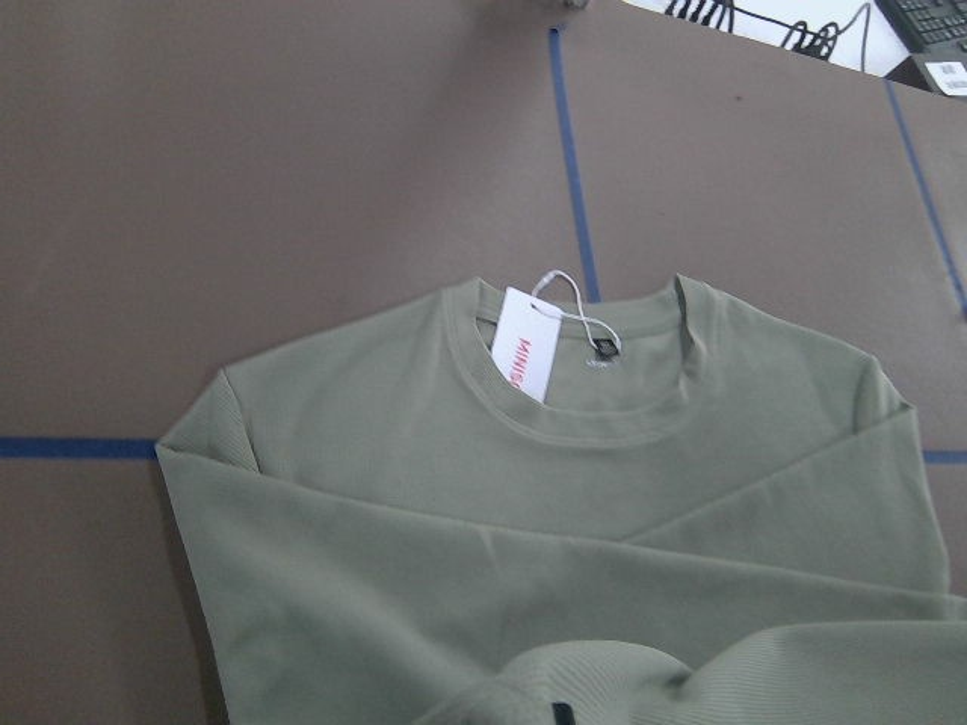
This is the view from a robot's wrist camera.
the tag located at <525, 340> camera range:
0.45 metres
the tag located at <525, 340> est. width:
0.04 metres
